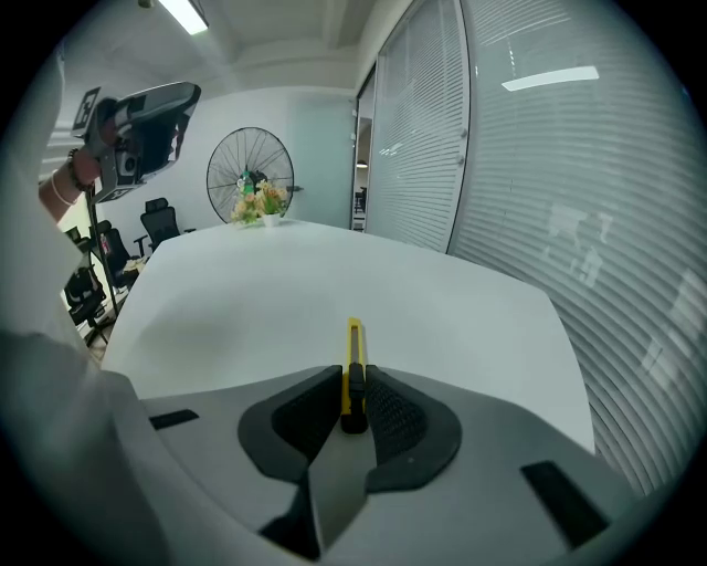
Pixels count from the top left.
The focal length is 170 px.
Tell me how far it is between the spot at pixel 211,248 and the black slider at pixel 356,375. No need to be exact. 0.48 m
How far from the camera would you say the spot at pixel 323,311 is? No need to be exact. 0.17 m
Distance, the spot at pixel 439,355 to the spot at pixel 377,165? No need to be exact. 1.45 m
